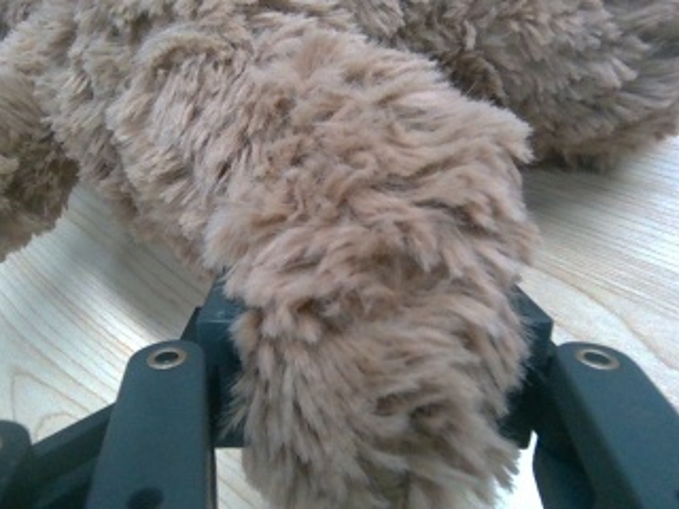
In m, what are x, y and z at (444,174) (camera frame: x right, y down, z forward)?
(0.016, -0.012, 0.073)

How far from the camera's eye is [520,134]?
7.7 cm

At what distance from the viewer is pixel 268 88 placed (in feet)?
0.27

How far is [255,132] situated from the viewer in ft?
0.27

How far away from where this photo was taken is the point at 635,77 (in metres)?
0.15

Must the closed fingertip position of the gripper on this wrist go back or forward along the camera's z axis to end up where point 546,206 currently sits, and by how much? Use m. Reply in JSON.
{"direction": "forward", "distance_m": 0.059}

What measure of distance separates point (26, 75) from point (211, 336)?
10.6 centimetres

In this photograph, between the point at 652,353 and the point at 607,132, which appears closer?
the point at 652,353

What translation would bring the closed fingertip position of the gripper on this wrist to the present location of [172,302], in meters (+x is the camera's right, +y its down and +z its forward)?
(-0.068, 0.012, 0.064)

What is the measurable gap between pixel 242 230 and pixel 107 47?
2.43 inches

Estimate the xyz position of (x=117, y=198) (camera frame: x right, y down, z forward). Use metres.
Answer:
(-0.066, -0.017, 0.133)

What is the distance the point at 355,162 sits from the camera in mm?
74

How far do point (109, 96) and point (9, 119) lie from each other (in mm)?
47

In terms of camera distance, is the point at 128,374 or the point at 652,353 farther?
the point at 652,353

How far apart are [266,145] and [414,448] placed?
54 millimetres

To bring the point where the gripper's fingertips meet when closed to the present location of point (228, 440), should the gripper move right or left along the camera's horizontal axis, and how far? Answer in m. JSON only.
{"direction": "left", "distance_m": 0.020}

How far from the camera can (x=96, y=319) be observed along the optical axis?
0.18 m

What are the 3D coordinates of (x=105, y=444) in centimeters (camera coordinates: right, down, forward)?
(-2.8, 2.3, 5.3)

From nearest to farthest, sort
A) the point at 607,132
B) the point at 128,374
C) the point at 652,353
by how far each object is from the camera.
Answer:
1. the point at 128,374
2. the point at 652,353
3. the point at 607,132

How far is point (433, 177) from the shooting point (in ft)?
0.24

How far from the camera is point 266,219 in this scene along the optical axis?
74 mm

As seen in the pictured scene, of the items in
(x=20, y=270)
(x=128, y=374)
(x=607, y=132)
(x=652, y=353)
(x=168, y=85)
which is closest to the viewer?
(x=128, y=374)

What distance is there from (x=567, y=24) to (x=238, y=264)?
0.436 feet

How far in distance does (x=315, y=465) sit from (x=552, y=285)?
0.373 feet

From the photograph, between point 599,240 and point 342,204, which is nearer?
point 342,204

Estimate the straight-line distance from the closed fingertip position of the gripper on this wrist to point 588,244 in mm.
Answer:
93

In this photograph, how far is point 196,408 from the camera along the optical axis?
0.195ft
